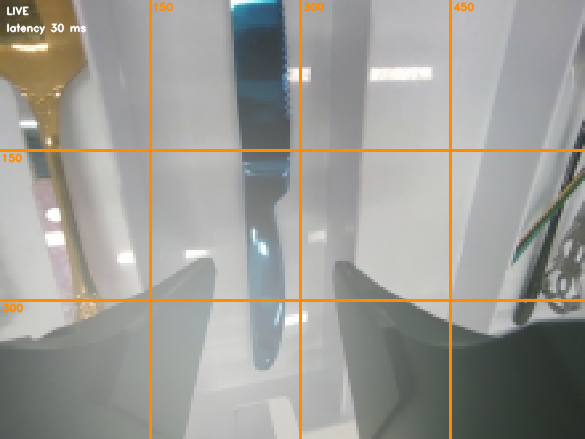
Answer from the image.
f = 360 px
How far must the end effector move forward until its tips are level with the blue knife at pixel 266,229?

15 mm

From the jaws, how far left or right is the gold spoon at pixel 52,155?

75 mm to the left

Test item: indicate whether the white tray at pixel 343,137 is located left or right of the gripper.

right

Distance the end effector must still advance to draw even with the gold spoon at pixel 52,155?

12 mm

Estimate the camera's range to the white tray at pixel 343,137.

150 mm

